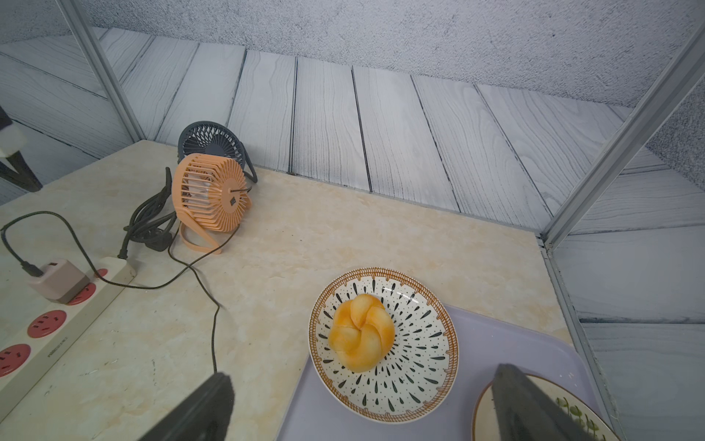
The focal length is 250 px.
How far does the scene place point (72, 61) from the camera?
1.933 ft

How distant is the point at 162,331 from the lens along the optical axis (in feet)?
1.142

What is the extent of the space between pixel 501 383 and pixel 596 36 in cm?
56.0

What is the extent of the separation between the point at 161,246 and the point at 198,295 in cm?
12.9

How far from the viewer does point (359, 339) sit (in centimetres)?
31.3

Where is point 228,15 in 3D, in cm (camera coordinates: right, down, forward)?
(-25.0, -42.3, 51.1)

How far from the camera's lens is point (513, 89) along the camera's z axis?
1.469ft

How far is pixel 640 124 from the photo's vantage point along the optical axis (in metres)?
0.393

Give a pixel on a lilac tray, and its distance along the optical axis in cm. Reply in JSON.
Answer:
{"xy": [495, 335], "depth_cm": 37.6}

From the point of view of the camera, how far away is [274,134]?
2.104 feet

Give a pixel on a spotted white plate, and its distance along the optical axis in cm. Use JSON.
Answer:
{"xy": [419, 335], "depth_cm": 35.1}

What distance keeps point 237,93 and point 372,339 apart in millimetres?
624

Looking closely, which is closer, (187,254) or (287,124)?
(187,254)

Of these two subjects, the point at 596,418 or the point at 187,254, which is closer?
the point at 596,418

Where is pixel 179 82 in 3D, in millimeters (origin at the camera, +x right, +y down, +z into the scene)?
(-445, -373, 646)

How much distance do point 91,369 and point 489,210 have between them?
0.728m

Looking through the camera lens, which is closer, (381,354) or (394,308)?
(381,354)

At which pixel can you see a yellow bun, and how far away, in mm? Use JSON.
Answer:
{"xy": [360, 335], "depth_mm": 316}

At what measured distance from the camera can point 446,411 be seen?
30.5 centimetres

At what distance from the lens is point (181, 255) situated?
43.7 centimetres
